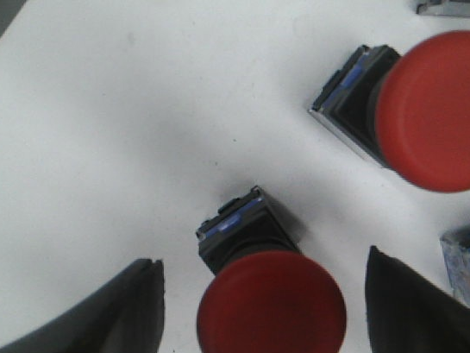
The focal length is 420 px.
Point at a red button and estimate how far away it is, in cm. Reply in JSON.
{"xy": [271, 314], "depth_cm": 10.6}
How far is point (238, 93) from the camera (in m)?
0.168
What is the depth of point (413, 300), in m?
0.096
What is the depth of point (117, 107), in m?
0.164
